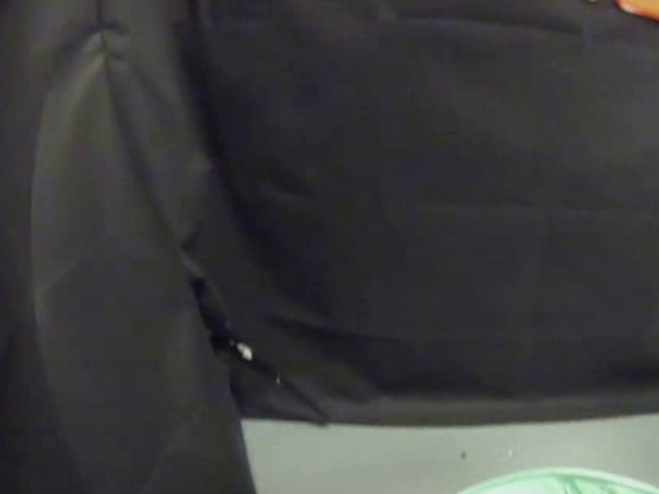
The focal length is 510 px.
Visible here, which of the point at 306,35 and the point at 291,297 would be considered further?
the point at 291,297

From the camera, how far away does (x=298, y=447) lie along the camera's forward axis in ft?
3.750

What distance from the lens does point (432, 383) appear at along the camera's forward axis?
1051 millimetres

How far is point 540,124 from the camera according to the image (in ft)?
2.314

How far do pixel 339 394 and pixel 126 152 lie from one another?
746 millimetres

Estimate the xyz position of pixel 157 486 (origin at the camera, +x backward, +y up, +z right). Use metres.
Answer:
(-0.723, -0.416, -0.327)

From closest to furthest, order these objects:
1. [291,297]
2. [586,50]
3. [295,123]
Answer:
[586,50], [295,123], [291,297]

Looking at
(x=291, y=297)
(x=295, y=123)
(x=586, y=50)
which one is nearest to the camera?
(x=586, y=50)

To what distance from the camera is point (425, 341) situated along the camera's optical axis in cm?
98.0

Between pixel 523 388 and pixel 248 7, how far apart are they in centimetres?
101.9

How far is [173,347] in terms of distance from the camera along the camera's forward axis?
35.21 inches

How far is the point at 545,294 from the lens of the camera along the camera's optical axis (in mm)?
857

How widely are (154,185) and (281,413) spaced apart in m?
0.678

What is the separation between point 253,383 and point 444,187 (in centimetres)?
68.0

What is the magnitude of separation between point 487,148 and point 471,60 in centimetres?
16.1

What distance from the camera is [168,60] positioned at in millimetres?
779

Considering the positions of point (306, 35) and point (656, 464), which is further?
point (656, 464)

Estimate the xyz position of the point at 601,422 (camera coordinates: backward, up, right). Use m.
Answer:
(-1.058, -0.511, 0.666)

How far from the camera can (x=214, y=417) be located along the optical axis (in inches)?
38.52

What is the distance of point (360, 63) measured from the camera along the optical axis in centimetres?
71.6

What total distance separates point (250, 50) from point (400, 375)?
0.789 meters

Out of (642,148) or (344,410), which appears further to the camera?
(344,410)

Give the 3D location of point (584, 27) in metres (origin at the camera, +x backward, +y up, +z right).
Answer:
(-0.618, 0.390, 0.338)
